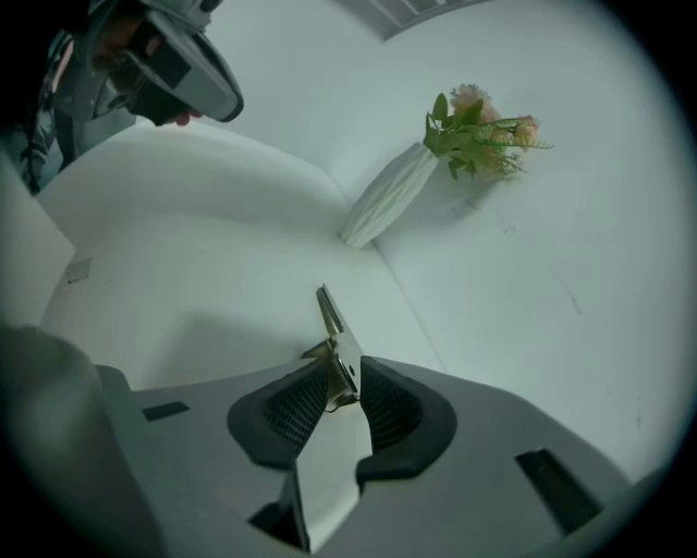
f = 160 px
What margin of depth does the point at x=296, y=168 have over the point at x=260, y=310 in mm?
291 mm

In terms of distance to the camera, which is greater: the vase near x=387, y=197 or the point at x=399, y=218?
the point at x=399, y=218

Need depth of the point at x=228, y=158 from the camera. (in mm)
258 mm

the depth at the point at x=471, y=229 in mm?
244 mm

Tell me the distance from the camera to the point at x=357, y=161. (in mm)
486 mm

